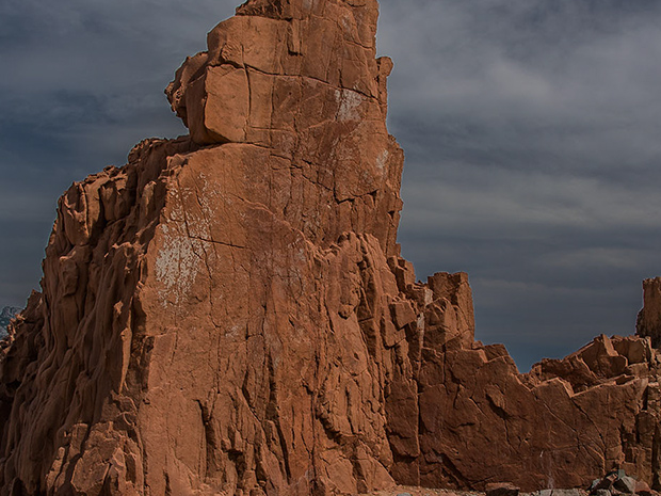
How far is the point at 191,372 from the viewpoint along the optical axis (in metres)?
17.3

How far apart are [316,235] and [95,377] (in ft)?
19.1

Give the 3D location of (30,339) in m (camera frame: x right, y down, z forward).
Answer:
(-8.20, 2.50, 23.30)

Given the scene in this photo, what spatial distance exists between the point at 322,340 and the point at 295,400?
1.48 m

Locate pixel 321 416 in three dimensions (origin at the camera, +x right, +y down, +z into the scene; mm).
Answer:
(-203, 3723, 18784)

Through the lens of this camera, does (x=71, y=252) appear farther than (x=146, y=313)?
Yes

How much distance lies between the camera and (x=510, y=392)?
20.2m

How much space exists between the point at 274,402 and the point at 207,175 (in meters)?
5.03

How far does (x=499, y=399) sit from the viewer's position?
20174 millimetres

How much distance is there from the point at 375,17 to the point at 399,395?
9.11 meters

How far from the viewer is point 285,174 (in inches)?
766

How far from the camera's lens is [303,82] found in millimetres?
19985

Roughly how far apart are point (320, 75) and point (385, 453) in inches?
353

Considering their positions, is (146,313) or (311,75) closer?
(146,313)

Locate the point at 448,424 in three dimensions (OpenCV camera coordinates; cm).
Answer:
(280, 419, 2023)

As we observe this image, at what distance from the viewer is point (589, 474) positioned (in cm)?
1981

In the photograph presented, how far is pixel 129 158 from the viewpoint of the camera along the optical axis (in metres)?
22.2

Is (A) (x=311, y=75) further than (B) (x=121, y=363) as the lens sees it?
Yes

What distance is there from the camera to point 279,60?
19909mm

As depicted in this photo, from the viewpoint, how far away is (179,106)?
21412 mm

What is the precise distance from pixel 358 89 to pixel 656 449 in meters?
11.2
